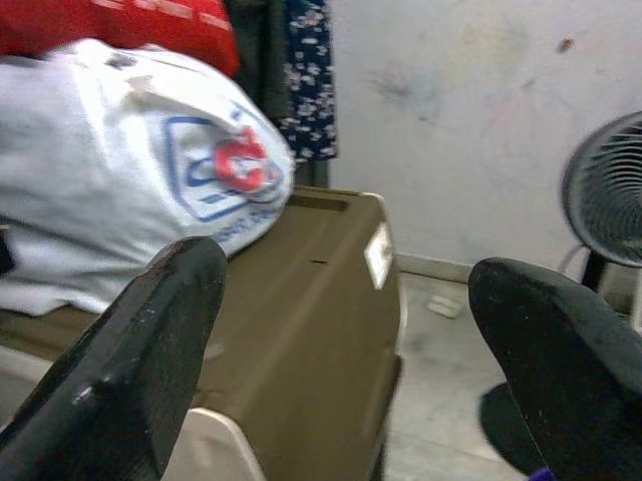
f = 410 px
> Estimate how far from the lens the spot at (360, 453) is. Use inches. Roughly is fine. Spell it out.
Fifteen inches.
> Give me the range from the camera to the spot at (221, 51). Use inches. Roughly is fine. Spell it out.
Nineteen inches.
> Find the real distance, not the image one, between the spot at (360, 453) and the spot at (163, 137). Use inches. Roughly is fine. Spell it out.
Thirteen inches.
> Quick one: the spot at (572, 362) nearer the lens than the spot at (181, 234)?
Yes.
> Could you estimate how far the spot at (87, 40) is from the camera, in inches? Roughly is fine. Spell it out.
Fifteen inches.
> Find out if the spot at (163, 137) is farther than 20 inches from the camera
No.
